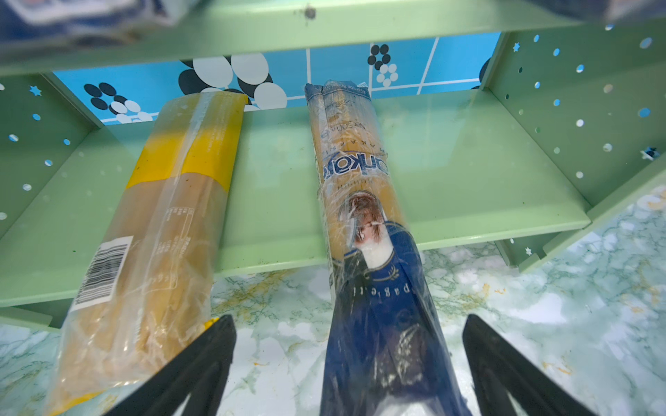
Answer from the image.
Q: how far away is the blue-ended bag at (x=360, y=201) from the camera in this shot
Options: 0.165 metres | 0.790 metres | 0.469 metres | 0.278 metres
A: 0.165 metres
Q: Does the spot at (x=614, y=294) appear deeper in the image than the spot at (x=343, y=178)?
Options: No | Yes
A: Yes
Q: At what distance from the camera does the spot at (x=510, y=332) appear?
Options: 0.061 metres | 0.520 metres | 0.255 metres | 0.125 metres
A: 0.255 metres
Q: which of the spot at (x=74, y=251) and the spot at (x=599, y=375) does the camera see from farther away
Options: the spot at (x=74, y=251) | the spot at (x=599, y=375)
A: the spot at (x=599, y=375)
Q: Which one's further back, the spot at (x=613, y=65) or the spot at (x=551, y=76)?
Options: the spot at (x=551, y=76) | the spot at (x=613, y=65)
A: the spot at (x=551, y=76)
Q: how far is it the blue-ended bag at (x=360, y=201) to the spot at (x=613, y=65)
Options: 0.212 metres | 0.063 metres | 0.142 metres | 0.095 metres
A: 0.212 metres
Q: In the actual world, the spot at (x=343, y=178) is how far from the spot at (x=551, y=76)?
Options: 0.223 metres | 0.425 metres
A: 0.223 metres
